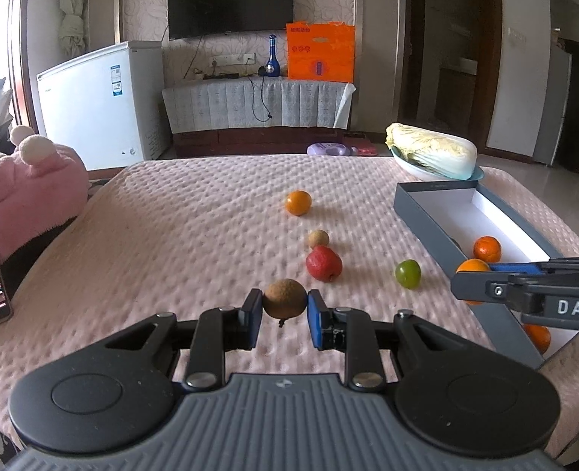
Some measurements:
[request] For this image, determine the depth of the spot at pixel [106, 34].
[reply] 1.47 m
[request] If I'm looking through this camera, how far away is the spot at pixel [231, 102]?
[reply] 1.60 m
[request] If I drew a straight line from the spot at pixel [106, 34] to the spot at pixel [154, 43], how long would it be?
[reply] 0.63 m
[request] What is the depth value of the spot at pixel [106, 194]?
[reply] 0.43 m
[request] The spot at pixel [100, 284] or the spot at pixel [154, 43], farther from camera?
[reply] the spot at pixel [154, 43]
[request] I'm checking: the spot at pixel [140, 210] further than 0.6 m from the camera? Return a boolean.
[reply] false
[request] Quick sanity check: the spot at pixel [385, 150] more than 3 m out from the camera? Return a boolean.
[reply] false
